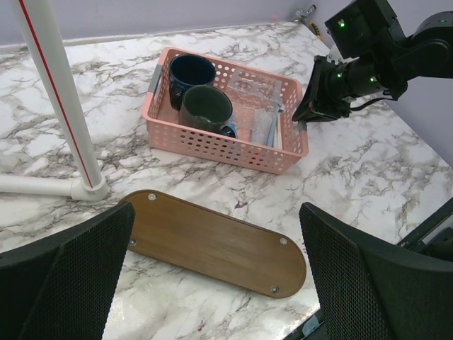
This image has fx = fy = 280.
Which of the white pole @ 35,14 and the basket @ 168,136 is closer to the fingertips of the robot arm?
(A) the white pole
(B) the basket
A
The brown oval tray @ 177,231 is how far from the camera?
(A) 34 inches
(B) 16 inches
B
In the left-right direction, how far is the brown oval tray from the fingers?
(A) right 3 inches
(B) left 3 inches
B
